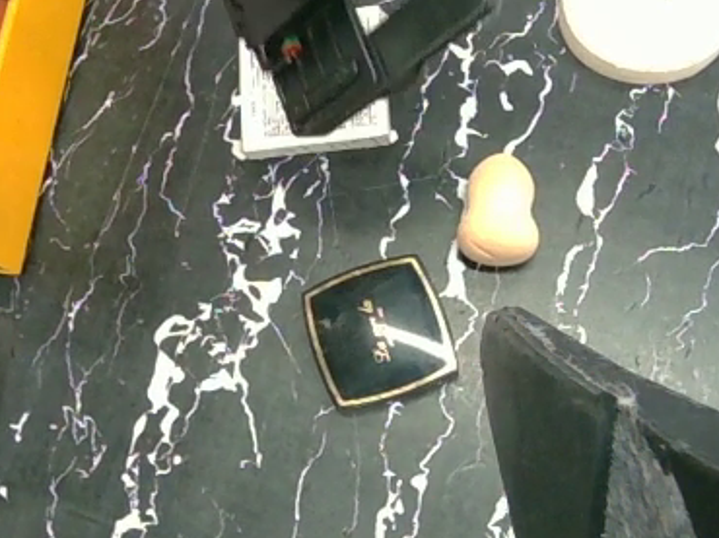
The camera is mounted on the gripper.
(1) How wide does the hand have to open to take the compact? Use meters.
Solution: 0.064
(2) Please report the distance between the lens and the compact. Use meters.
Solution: 0.411
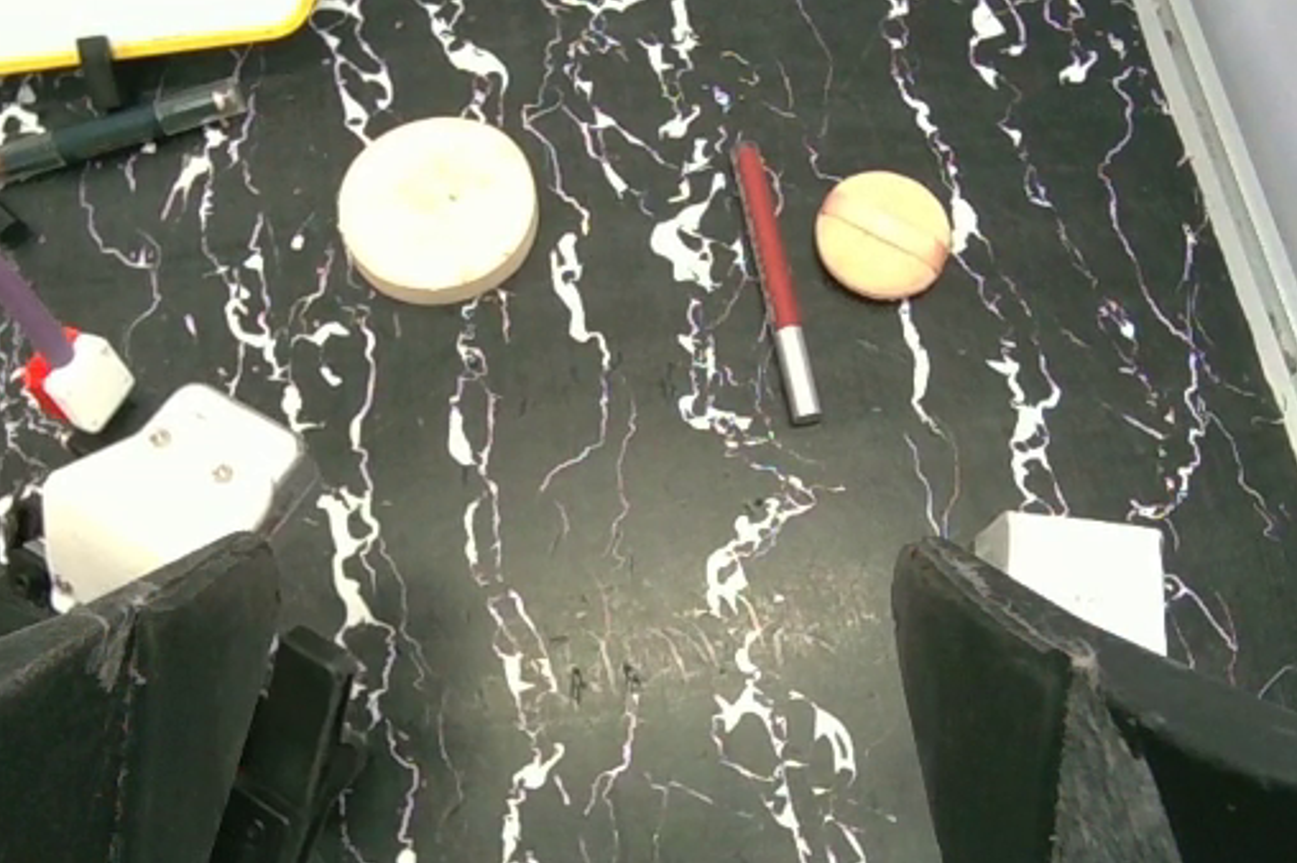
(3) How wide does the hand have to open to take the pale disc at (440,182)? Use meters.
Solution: 0.088
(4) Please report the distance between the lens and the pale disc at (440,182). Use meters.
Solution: 0.492
